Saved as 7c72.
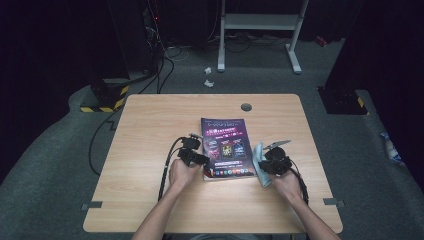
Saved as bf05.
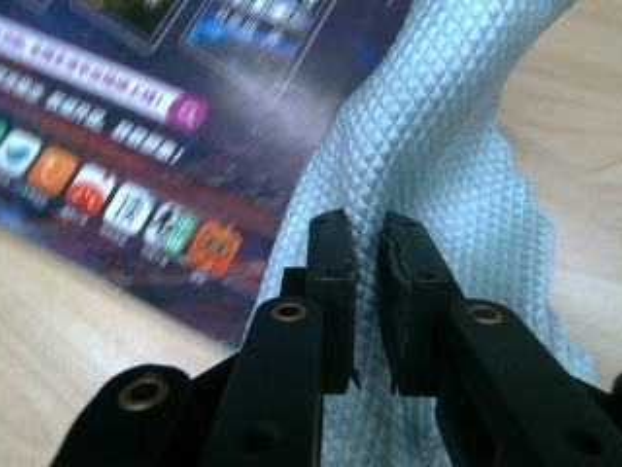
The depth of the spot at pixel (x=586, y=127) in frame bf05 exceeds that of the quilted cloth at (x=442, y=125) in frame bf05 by 1.6 inches.
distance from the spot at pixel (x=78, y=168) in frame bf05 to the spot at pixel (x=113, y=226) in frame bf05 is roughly 0.9 inches
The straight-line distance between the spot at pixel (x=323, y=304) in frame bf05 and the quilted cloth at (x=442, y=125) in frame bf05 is 1.8 inches.
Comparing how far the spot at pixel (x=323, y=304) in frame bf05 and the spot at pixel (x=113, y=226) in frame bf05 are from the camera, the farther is the spot at pixel (x=113, y=226) in frame bf05.
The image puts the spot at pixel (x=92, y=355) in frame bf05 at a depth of 4.9 inches.
